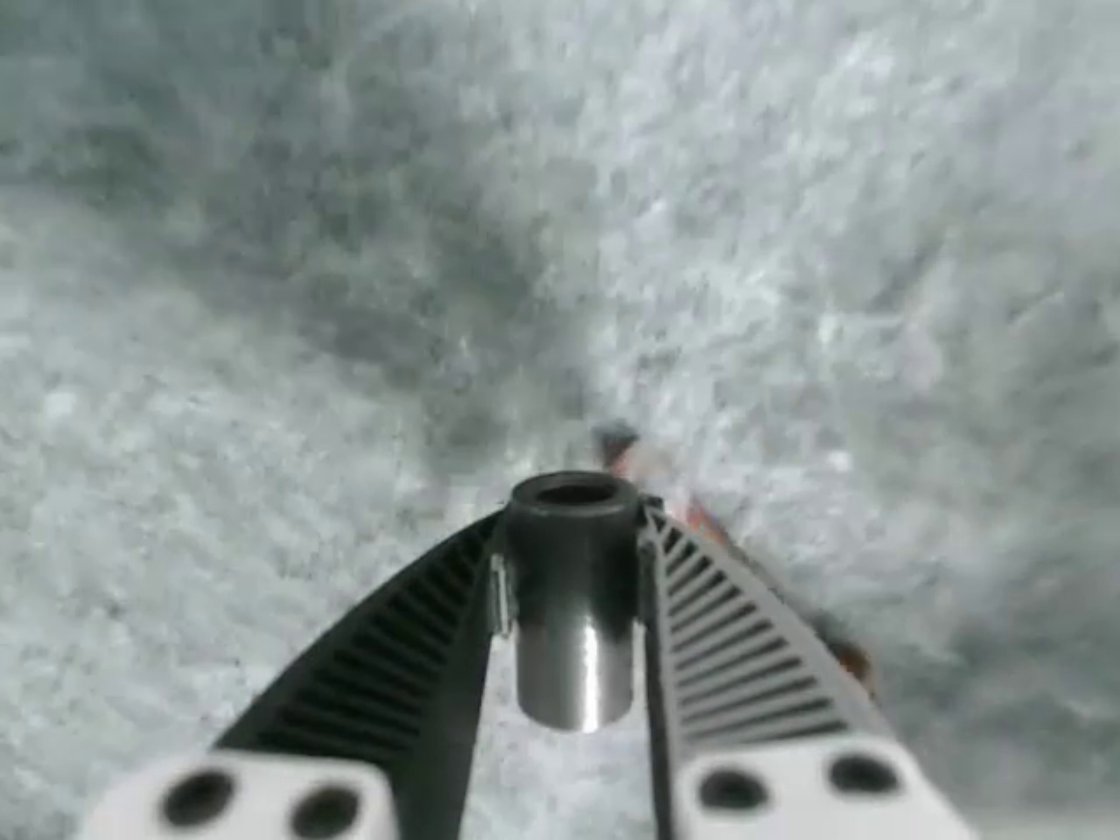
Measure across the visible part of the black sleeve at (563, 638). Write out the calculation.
Real span ≈ 3.8 cm
Opposite edges: (562, 730), (567, 471)
Apparent span = √((567 - 562)² + (730 - 471)²) = 259 px
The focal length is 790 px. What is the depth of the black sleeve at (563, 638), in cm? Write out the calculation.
Distance from the camera = focal length × real span / apparent span = 790 × 3.8 / 259 = 11.6 cm
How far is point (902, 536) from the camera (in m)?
0.154
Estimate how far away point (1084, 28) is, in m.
0.130
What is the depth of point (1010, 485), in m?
0.151
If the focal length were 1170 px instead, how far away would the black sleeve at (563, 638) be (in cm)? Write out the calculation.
Distance from the camera = focal length × real span / apparent span = 1170 × 3.8 / 259 = 17.2 cm
